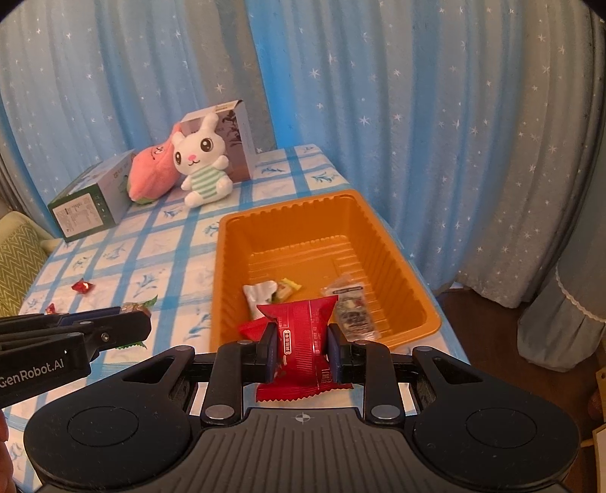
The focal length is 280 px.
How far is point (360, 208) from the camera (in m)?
0.39
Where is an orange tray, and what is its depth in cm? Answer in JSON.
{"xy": [312, 240], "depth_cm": 44.8}
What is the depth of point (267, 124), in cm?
76.6
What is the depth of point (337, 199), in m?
0.42
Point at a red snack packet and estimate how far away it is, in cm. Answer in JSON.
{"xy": [302, 375], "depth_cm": 12.5}
